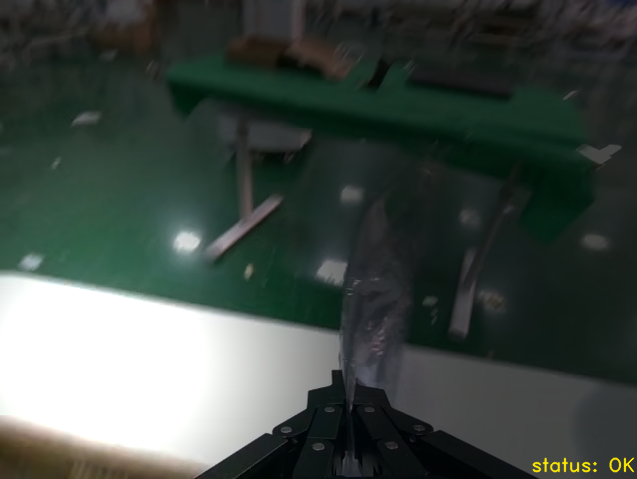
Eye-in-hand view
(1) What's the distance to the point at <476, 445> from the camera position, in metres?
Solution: 0.34
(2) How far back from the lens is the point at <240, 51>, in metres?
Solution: 1.29
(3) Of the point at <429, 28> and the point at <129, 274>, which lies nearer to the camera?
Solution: point at <129, 274>
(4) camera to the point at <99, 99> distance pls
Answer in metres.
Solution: 3.13
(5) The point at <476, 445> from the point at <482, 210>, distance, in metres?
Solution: 1.91
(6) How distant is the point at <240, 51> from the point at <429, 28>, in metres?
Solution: 6.70
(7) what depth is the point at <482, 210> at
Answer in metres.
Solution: 2.07
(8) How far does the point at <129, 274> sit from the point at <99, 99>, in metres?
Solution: 2.27
